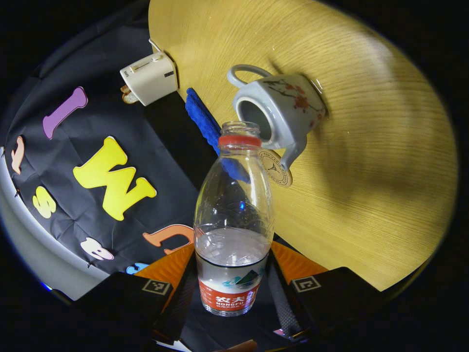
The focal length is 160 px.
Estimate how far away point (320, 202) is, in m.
0.245
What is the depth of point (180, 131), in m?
0.571
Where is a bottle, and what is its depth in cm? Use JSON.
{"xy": [234, 218], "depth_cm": 9.2}
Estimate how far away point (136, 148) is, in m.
0.534
